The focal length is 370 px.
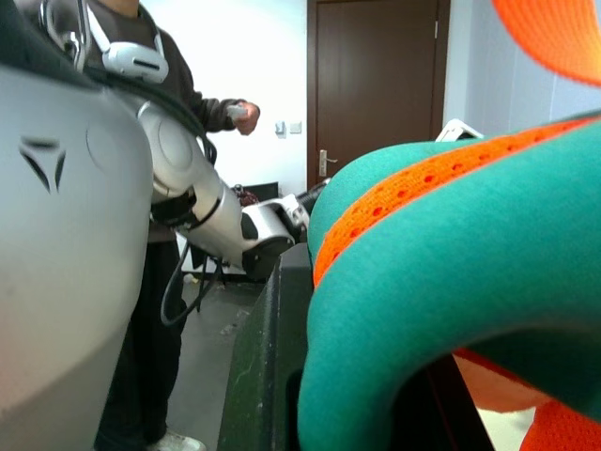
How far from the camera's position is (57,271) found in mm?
176

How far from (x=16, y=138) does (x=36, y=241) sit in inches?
1.81

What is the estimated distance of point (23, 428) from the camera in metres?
0.171

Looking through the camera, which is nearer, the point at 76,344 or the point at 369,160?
the point at 369,160

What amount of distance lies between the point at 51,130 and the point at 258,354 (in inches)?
6.72

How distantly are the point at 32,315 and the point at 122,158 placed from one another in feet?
0.311

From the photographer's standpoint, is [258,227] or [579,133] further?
[258,227]

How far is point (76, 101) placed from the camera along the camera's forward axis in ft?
0.631

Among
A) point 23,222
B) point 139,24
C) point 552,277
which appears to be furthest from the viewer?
point 139,24

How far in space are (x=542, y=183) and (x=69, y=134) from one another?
0.664 feet

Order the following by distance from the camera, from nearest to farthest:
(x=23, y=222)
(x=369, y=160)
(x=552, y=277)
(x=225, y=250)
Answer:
1. (x=552, y=277)
2. (x=369, y=160)
3. (x=23, y=222)
4. (x=225, y=250)

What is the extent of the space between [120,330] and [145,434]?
0.994 metres

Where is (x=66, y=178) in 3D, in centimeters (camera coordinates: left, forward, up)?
(11.1, 17.8, 2.3)

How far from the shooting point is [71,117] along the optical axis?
0.186 metres

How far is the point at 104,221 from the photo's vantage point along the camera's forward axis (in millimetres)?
201

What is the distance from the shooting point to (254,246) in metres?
0.378

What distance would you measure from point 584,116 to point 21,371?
21.5 centimetres

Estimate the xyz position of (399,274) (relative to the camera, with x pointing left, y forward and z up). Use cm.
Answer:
(-1.3, 4.7, -0.6)

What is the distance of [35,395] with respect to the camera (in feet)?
0.565

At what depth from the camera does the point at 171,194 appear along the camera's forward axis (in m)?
0.302

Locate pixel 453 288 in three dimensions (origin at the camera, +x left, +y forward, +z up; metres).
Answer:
(-0.019, 0.045, -0.008)

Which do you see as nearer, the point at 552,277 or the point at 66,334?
the point at 552,277

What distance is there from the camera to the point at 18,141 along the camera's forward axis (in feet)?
0.526
